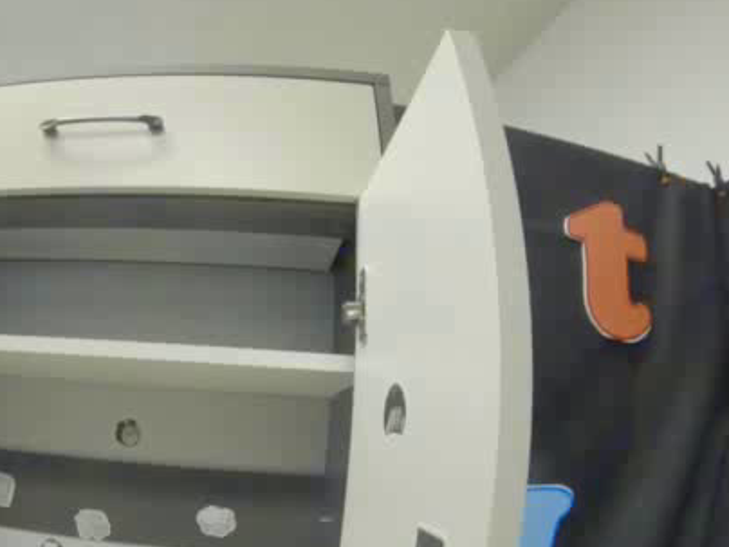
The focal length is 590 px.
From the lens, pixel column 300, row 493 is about 70.2 centimetres away.
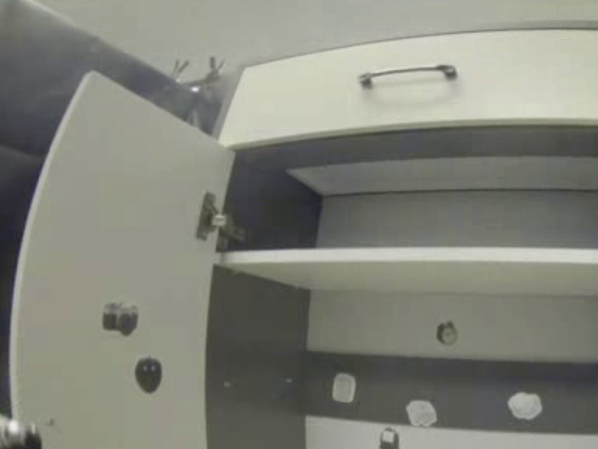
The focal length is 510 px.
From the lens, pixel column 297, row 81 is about 66.3 centimetres away.
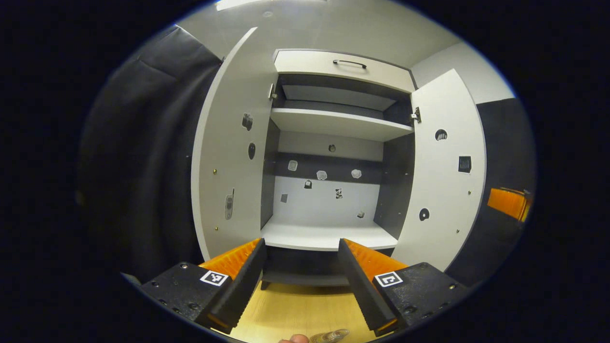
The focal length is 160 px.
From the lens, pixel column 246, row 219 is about 30.4 centimetres away.
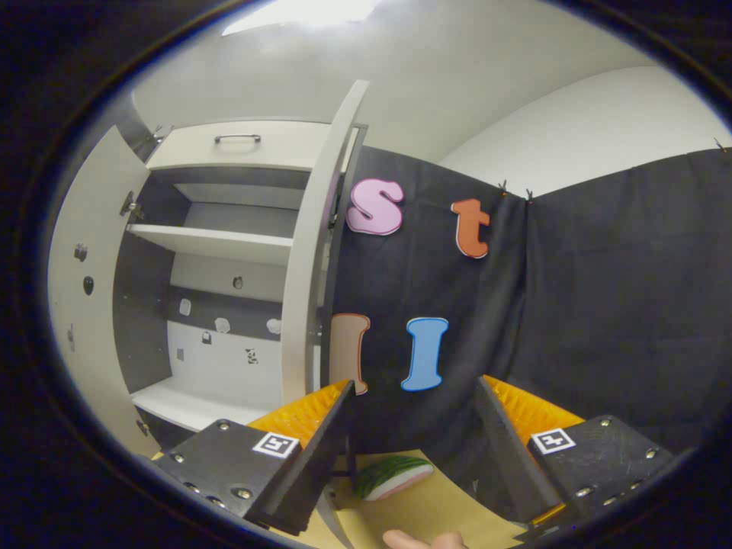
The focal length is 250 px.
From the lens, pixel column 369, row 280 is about 79.2 centimetres away.
